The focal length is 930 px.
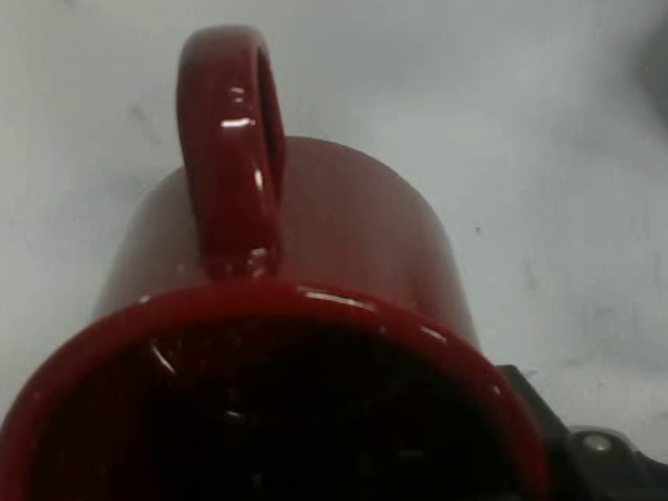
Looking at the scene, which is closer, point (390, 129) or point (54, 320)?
point (390, 129)

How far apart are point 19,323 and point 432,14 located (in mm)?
171

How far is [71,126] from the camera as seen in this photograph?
298mm

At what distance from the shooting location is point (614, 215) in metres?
0.283

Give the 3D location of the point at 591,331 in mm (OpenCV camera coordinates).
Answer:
(80, 25, 294)

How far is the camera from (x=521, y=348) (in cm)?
29.8

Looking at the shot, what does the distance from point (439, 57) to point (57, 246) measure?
139mm

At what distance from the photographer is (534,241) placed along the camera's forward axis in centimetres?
28.8

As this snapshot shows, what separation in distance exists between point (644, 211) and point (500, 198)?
4.2cm

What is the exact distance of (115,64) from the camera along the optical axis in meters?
0.291

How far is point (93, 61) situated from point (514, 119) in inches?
5.15

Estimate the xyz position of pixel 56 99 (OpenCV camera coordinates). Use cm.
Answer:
(-8.8, -4.8, 29.6)

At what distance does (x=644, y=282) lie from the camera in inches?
11.32

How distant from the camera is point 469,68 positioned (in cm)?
27.6

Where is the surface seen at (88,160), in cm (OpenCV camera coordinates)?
(-7.9, -2.9, 30.0)

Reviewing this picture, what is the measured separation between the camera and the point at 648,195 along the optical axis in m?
0.280

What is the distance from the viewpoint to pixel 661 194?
28.0 centimetres

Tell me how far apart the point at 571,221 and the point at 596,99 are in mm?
37

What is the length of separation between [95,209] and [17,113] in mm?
39
